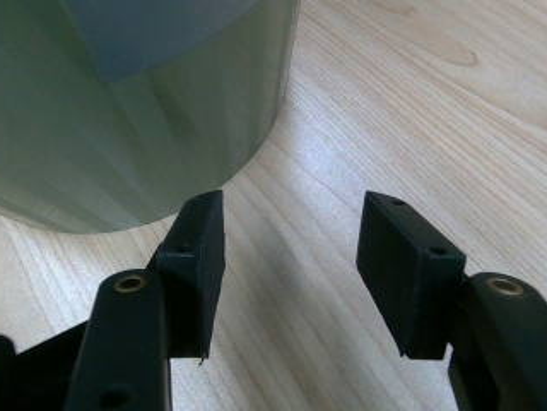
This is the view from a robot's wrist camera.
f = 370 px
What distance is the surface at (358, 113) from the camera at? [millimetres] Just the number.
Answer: 166
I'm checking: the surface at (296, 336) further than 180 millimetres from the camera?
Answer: no
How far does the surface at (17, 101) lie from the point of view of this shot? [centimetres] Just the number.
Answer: 7.2
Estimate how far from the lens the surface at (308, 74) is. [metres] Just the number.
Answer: 0.175
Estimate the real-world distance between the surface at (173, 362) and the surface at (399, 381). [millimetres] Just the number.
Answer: 76
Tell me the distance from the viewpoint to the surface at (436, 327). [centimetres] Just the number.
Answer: 7.7
